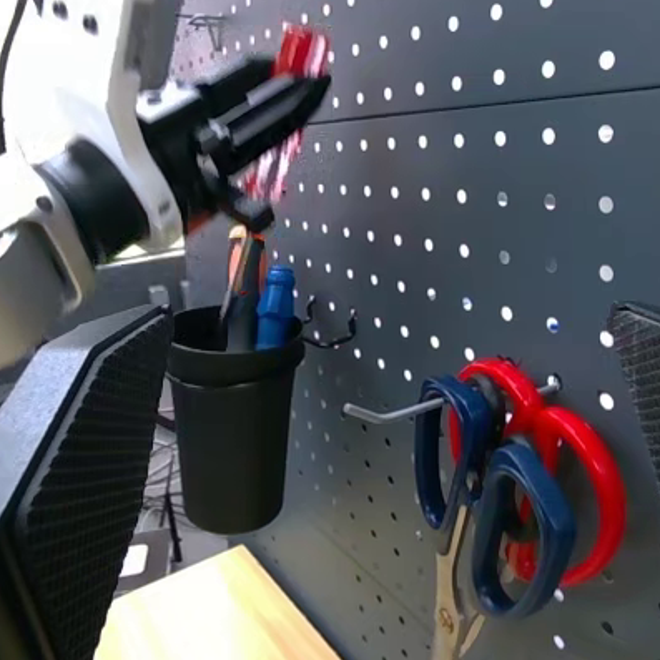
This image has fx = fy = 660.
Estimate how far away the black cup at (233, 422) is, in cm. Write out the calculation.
True size ≈ 6.2 cm
Edges: (175, 414), (289, 431)
Size in the image = √((289 − 175)² + (431 − 414)²) = 115 px
Distance from the camera = focal length × true size / size in the image = 660 × 6.2 / 115 = 35.6 cm
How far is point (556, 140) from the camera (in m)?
0.225
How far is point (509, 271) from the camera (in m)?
0.256
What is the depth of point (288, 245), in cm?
42.2
